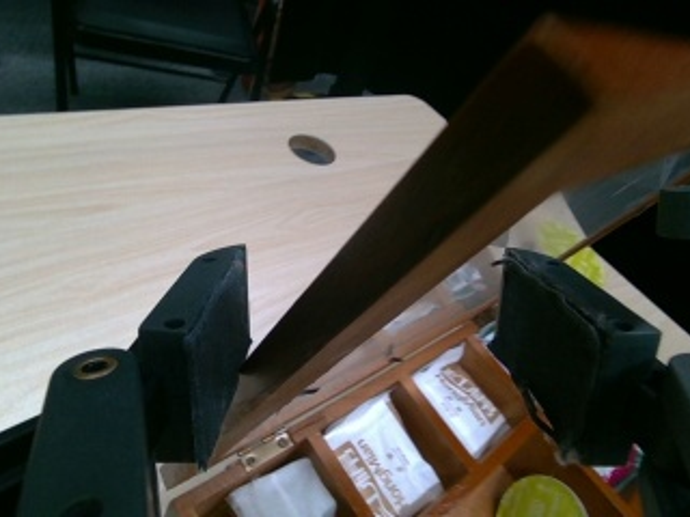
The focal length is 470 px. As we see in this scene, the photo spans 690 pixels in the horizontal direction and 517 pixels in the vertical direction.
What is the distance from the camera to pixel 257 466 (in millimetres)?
195

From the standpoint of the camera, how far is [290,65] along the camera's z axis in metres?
1.533

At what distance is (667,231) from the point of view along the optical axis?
0.216 meters

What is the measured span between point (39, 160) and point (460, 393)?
1.074 ft

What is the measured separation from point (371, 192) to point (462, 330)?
0.202m

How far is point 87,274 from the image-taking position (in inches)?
11.07

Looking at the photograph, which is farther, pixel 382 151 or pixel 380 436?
pixel 382 151

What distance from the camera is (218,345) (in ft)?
0.259

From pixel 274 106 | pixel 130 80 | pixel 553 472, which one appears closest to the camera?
pixel 553 472

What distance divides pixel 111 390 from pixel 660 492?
73 millimetres

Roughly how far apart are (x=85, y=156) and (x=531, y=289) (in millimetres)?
357

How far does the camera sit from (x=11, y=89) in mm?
1246

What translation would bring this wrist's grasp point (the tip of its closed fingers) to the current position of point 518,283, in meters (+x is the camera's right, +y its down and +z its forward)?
(0.026, -0.002, -0.021)

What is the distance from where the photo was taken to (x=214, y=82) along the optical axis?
1625mm

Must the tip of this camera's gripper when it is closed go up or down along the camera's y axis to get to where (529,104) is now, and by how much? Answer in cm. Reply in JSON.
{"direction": "up", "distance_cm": 2.0}

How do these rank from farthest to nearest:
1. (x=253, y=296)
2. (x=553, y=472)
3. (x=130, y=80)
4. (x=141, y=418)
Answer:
1. (x=130, y=80)
2. (x=253, y=296)
3. (x=553, y=472)
4. (x=141, y=418)

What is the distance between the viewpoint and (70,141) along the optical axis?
35.1 cm

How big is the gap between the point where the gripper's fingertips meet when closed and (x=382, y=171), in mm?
390

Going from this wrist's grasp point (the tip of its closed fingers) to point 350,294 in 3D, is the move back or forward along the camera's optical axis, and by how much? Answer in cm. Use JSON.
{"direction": "back", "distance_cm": 5.0}

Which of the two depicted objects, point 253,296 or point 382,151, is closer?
point 253,296

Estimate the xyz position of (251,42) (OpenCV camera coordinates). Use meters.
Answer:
(-0.210, -0.485, 1.034)

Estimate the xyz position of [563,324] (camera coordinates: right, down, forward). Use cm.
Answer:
(3.6, 1.1, 7.7)

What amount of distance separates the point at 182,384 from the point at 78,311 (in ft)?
0.769

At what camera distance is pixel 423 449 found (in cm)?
24.1

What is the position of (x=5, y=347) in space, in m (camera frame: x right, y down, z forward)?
(-0.176, 0.046, 0.236)

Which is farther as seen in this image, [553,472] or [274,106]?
[274,106]
